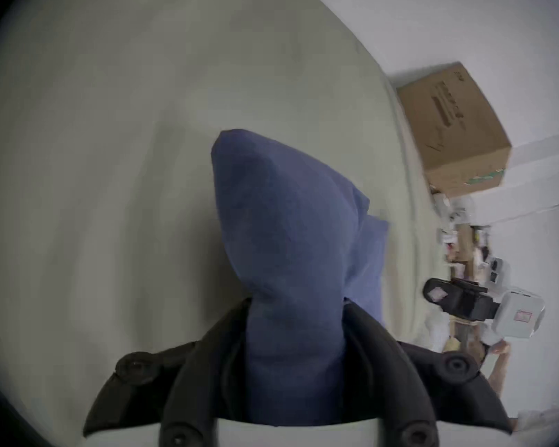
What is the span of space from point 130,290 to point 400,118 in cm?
92.2

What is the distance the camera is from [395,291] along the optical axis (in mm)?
277

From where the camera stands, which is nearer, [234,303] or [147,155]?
[147,155]

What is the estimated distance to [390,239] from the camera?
0.29m

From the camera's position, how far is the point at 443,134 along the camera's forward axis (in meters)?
0.65

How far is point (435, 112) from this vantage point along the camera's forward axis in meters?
0.68

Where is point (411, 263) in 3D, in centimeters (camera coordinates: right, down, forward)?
(28.0, 9.1, 35.3)

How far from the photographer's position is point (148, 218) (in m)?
0.10

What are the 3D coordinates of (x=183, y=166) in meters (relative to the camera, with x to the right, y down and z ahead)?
(-0.060, -0.034, 0.110)

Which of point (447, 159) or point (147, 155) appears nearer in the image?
point (147, 155)

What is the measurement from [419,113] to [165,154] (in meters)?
1.18

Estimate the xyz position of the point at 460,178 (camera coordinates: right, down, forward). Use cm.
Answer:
(94.4, -22.3, 71.6)

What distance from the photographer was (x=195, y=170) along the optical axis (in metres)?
0.12

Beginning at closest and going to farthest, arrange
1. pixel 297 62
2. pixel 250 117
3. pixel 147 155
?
pixel 147 155, pixel 250 117, pixel 297 62

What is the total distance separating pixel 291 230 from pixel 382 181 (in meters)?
0.30

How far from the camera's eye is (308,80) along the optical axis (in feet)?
0.71

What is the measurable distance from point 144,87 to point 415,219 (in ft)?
1.83

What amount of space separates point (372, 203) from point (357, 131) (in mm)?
123

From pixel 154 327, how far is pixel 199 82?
169 mm

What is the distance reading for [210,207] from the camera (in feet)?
0.39

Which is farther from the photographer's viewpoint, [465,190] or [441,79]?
[465,190]

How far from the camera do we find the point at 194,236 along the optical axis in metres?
0.11

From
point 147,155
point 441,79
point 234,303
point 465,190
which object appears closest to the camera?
point 147,155
